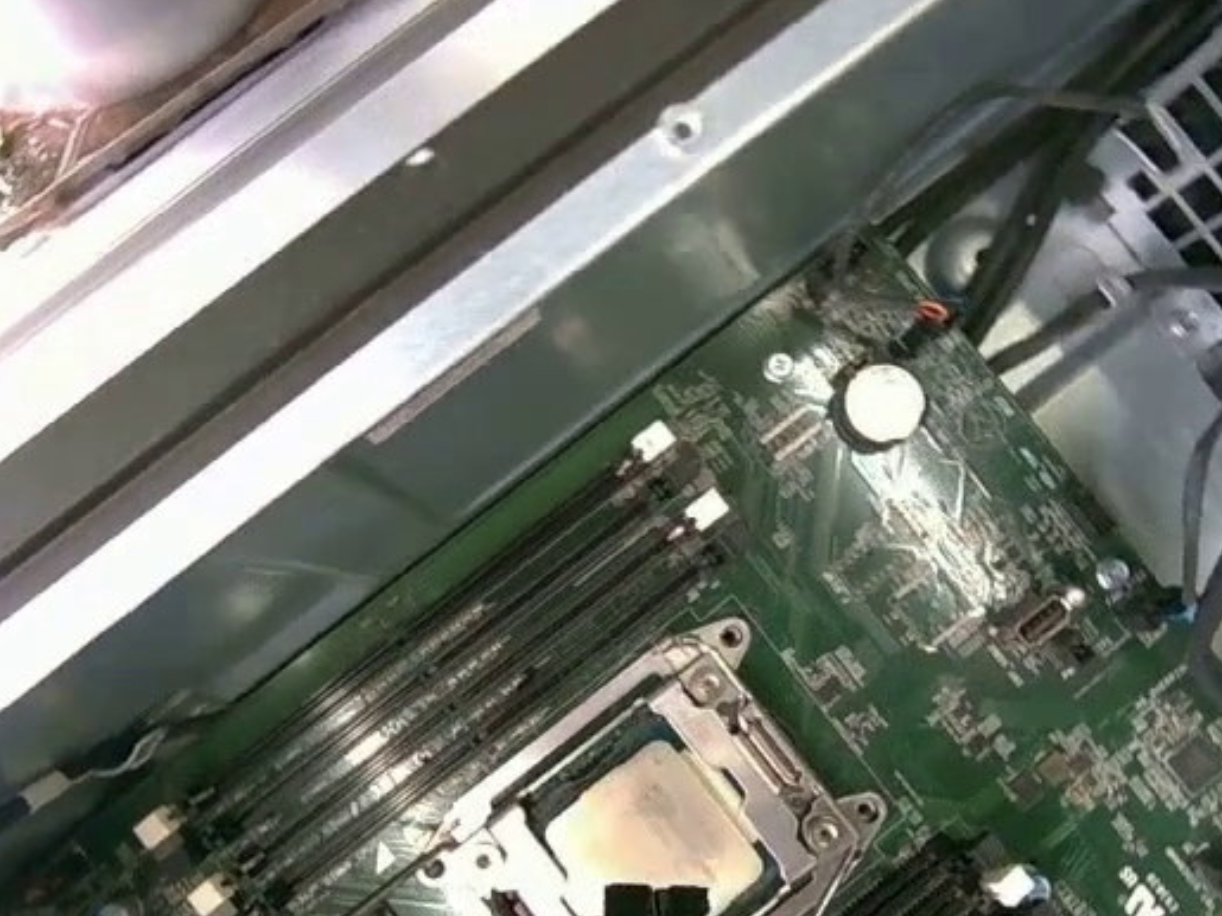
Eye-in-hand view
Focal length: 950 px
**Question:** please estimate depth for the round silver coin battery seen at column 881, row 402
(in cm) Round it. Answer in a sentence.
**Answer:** The depth is 24 cm.

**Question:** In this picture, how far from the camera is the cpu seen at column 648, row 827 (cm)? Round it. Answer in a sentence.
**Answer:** Its depth is about 23 cm.

